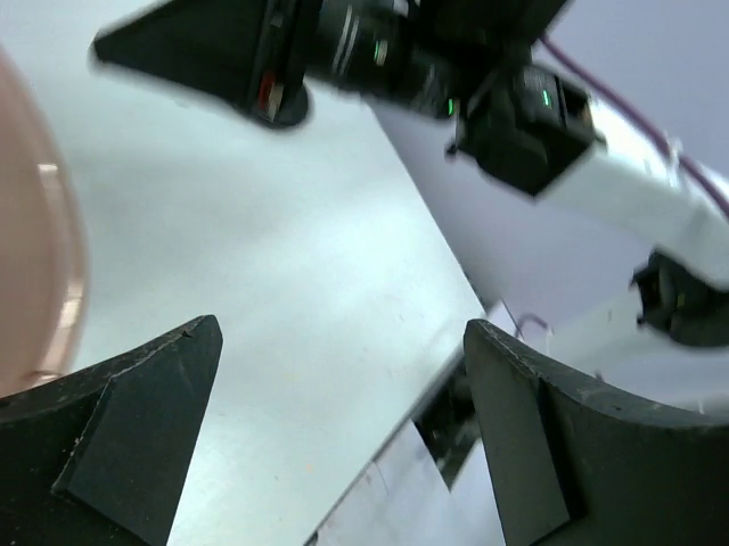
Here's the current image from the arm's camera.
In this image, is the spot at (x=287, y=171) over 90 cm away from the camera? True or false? false
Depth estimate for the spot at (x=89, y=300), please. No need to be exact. 39 cm
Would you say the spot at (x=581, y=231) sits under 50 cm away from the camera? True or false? false
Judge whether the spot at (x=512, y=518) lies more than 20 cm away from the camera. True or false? false
